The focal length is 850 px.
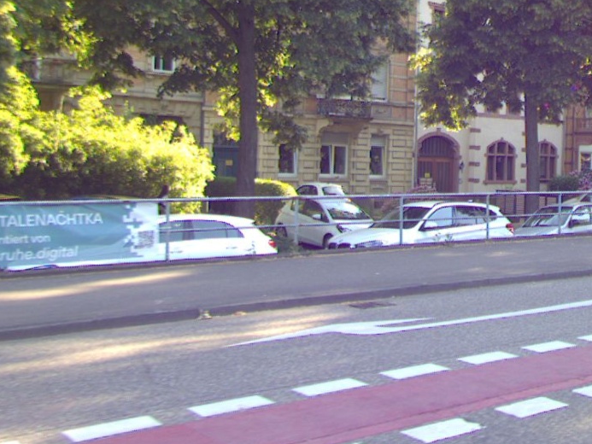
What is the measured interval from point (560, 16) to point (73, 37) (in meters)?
14.2

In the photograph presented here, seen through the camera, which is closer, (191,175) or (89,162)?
(89,162)

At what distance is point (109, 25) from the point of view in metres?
18.8

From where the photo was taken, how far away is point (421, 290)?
10.3 m

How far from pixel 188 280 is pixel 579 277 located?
5.05 m

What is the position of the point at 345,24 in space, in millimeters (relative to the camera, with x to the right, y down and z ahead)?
(1131, -4286, 18911)

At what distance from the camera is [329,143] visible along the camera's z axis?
39640 millimetres

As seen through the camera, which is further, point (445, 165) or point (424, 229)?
point (445, 165)

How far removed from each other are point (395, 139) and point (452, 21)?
1529 centimetres

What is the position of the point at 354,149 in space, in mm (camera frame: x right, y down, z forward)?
(2799, -3277, 40018)

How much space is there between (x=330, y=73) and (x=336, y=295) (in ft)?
32.7

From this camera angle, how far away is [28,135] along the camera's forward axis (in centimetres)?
2545

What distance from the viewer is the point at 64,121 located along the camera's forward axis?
87.4 ft

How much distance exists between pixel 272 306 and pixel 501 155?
39.5m

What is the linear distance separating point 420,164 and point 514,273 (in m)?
31.9

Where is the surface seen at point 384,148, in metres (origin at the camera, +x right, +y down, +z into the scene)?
(4.41, -3.50, 41.41)

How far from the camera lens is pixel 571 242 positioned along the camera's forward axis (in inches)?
565

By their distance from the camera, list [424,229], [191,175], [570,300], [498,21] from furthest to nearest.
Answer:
1. [191,175]
2. [498,21]
3. [424,229]
4. [570,300]

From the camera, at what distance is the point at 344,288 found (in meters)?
9.89

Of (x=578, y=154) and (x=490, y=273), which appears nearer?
(x=490, y=273)

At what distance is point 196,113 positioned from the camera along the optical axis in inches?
1401

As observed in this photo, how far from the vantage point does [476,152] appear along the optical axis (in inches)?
1725

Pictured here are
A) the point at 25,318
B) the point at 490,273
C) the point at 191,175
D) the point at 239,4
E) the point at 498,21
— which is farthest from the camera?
the point at 191,175
